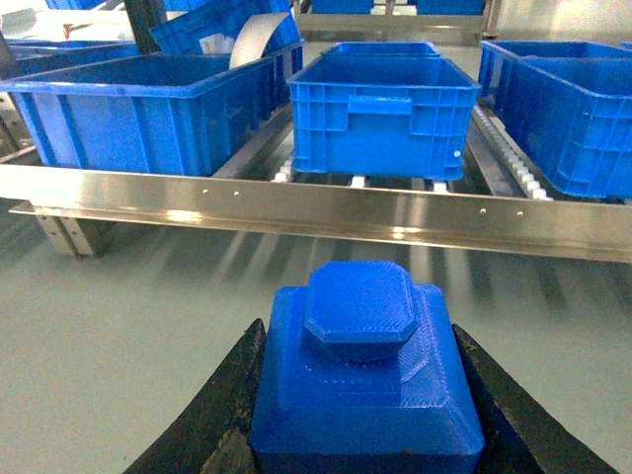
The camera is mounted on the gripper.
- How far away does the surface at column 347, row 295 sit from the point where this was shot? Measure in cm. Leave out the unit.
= 7.6
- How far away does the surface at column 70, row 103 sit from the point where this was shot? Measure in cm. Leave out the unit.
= 65.3
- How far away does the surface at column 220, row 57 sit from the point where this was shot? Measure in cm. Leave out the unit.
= 102.0
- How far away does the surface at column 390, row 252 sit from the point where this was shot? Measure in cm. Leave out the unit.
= 106.9
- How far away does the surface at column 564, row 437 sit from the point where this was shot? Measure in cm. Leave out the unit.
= 6.4
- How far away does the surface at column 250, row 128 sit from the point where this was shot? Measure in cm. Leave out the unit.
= 91.8
